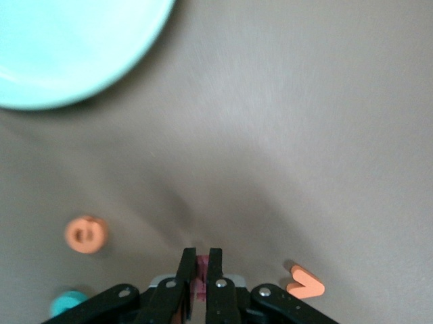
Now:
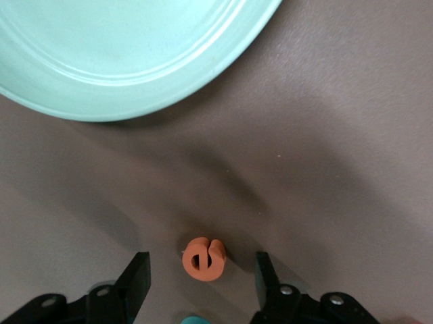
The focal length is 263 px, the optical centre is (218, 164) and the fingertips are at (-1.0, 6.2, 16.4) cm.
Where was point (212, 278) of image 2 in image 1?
[89, 251]
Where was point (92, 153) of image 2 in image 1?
out of view
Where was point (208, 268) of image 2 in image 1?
[88, 242]
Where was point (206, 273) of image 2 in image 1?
[85, 246]
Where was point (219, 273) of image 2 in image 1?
[96, 248]
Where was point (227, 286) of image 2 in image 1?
[103, 261]
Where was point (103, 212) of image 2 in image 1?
out of view
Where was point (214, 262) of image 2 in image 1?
[93, 236]
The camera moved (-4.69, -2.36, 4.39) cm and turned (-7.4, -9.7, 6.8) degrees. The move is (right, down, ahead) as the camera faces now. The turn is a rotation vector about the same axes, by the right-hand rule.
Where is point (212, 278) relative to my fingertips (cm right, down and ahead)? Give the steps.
Match in image 1: (89, 251)
Lens distortion: small
Corrected for the turn = (89, 251) rotated by (7.4, 9.7, -6.8) degrees = (152, 221)
Shift in x = 152 - 212 = -60 px
Pixels from centre = 152 - 218 = -66 px
Depth = (focal length × move right - pixels from centre × move ahead) / shift = (263 × (-4.69) - (-66) × 4.39) / (-60) = (-1233.47 - (-289.74)) / (-60) = -943.73 / (-60) = 15.7 cm
Right of the camera = (x - centre x) × depth / focal length = (212 - 218) × 15.7 / 263 = -0.4 cm
Down from the camera = (y - centre y) × depth / focal length = (278 - 164) × 15.7 / 263 = 6.8 cm
From the fingertips = (right, down, depth) - fingertips = (-0.4, 6.8, 15.7) - (-1.0, 6.2, 16.4) = (0.6, 0.6, -0.7) cm
Between the fingers? yes
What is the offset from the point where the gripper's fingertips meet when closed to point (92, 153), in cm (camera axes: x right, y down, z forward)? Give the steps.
Match in image 1: out of view, so can't triangulate
Depth by eye ≈ 15.9 cm
Right of the camera = (x - centre x) × depth / focal length = (92 - 218) × 15.9 / 263 = -7.6 cm
Down from the camera = (y - centre y) × depth / focal length = (153 - 164) × 15.9 / 263 = -0.7 cm
From the fingertips = (right, down, depth) - fingertips = (-7.6, -0.7, 15.9) - (-1.0, 6.2, 16.4) = (-6.6, -6.9, -0.5) cm
Between the fingers? no
